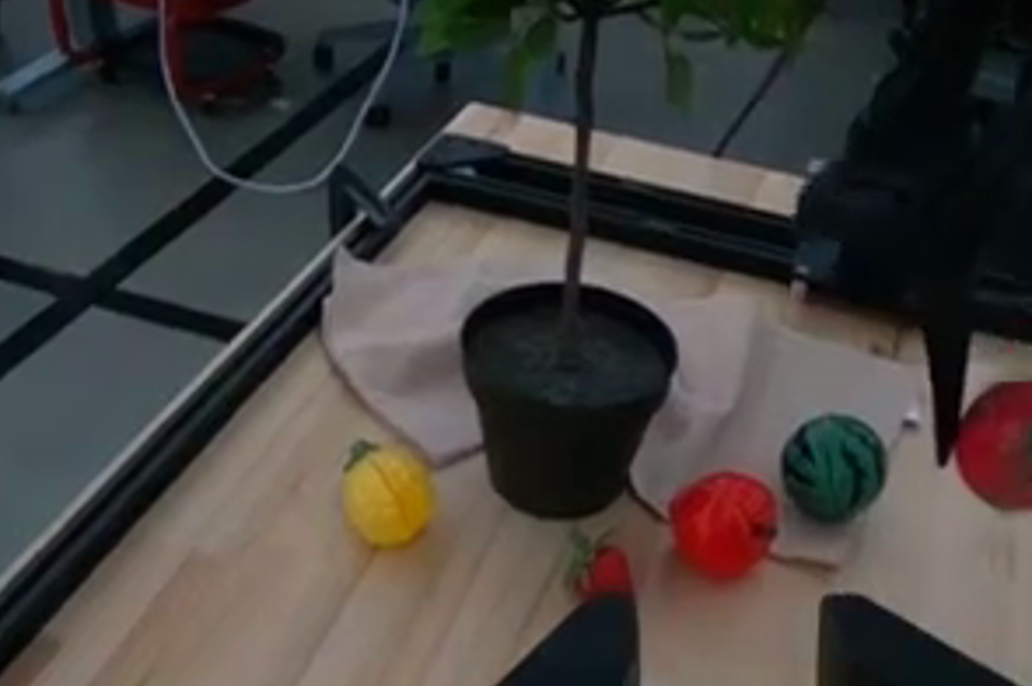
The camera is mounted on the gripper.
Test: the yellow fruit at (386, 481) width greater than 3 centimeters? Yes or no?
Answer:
Yes.
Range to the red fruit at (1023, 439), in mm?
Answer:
390 millimeters.
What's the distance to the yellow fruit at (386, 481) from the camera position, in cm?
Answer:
61.4 centimeters.
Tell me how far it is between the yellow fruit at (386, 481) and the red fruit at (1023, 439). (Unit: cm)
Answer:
34.9 centimeters.
